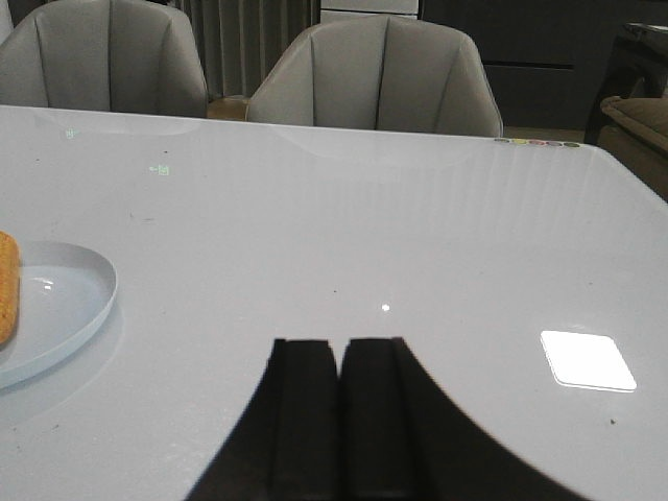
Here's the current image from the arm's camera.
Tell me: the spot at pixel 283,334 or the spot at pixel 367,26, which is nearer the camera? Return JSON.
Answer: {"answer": "spot at pixel 283,334"}
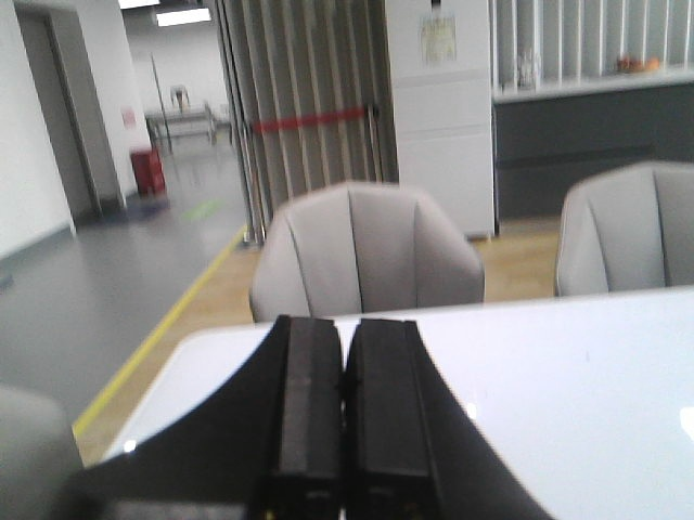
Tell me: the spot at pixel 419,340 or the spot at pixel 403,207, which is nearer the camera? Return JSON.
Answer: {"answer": "spot at pixel 419,340"}
